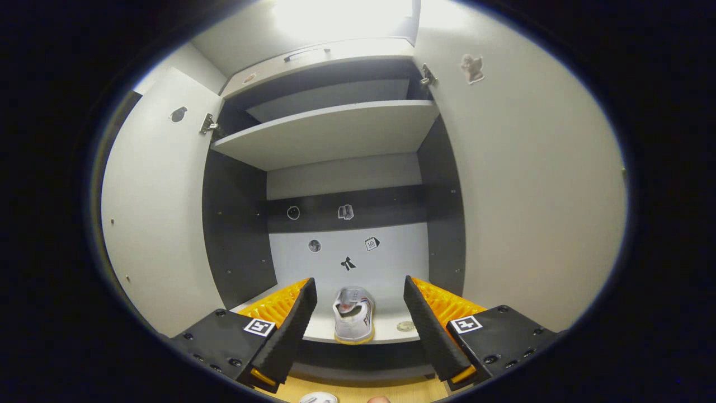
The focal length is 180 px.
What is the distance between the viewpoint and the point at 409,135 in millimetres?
345

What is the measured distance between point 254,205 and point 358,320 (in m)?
0.403

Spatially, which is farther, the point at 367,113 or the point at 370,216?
the point at 370,216

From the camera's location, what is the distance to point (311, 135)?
12.58 inches

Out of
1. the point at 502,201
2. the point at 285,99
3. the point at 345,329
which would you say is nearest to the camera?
the point at 502,201

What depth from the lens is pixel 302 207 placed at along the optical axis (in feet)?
1.515

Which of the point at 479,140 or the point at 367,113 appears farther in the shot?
the point at 367,113

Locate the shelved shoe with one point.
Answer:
(353, 314)

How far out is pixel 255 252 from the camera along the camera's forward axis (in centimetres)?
40.4

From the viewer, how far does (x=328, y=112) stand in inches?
9.82

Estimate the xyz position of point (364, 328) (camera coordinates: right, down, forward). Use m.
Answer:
(0.007, 0.203, 0.201)

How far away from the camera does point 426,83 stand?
21.5 cm

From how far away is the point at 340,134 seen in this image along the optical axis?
330mm

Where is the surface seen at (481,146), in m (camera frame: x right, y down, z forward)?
(0.130, -0.072, 0.147)

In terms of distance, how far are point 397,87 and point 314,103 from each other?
8.49 inches

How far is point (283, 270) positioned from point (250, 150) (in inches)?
15.09

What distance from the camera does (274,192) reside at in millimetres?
474

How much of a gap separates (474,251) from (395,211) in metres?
0.261
